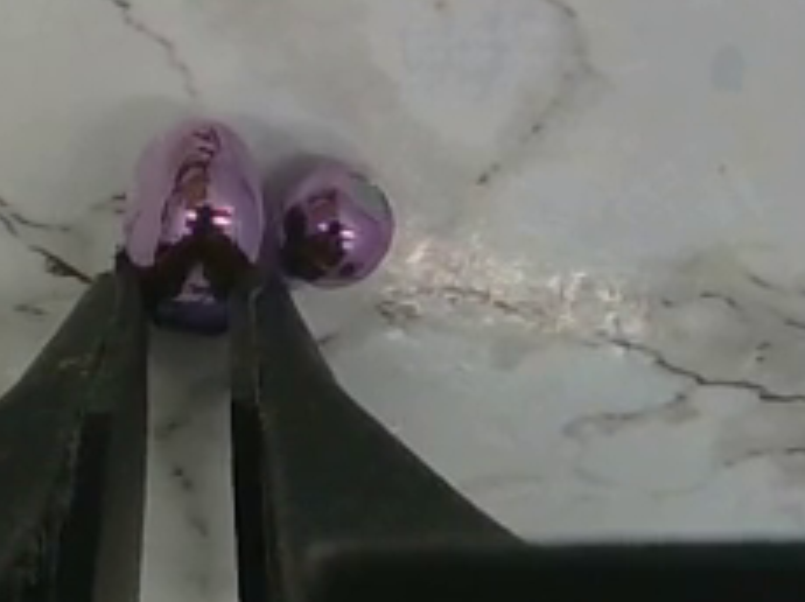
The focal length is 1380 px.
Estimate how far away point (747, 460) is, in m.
0.163
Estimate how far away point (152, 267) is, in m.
0.144
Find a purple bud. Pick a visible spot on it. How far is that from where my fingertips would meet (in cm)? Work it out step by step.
Where the fingertips would meet: pixel (191, 312), depth ≈ 14.9 cm
Purple bud: pixel (334, 218), depth ≈ 14.7 cm
Ahead = object depth - fingertip depth = 14.7 - 14.9 = -0.2 cm
Right of the fingertips ≈ 1.5 cm
Down from the fingertips ≈ -1.0 cm
Straight-line distance = √(ahead² + right² + down²) = √((-0.2)² + 1.5² + (-1.0)²) = 1.8 cm
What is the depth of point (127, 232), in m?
0.150
